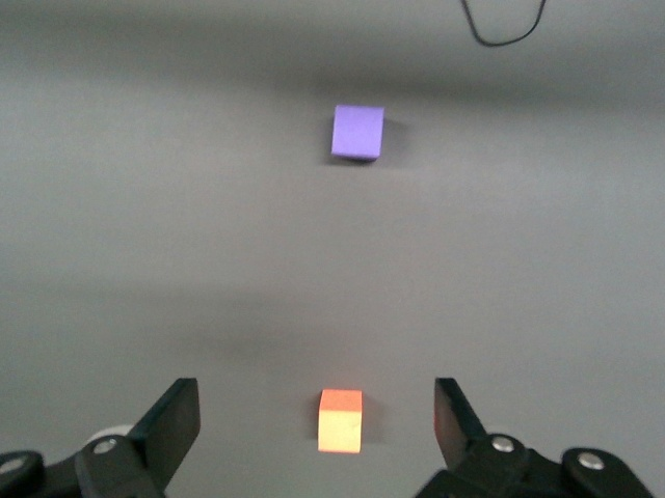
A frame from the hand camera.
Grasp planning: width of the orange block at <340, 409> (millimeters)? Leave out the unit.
58
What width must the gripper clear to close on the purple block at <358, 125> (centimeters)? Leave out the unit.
6.0
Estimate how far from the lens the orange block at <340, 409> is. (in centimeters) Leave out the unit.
56.6
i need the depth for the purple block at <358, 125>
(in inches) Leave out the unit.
19.9
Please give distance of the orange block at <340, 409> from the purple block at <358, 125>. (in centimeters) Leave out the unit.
38.8
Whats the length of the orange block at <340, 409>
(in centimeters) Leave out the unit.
8.4
